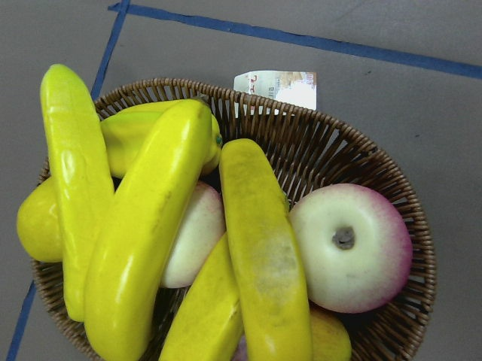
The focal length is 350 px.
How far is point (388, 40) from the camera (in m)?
0.285
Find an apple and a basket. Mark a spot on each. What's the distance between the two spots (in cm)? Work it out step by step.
Apple: pixel (352, 233), depth ~ 19.8 cm
Basket: pixel (313, 150), depth ~ 26.9 cm
Difference in the image plane ~ 5.4 cm
Depth difference = 26.9 - 19.8 = 7.1 cm
Total distance = sqrt(difference in the image plane**2 + depth difference**2) = sqrt(5.4**2 + 7.1**2) = 8.9 cm
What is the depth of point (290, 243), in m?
0.194
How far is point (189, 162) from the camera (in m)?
0.209
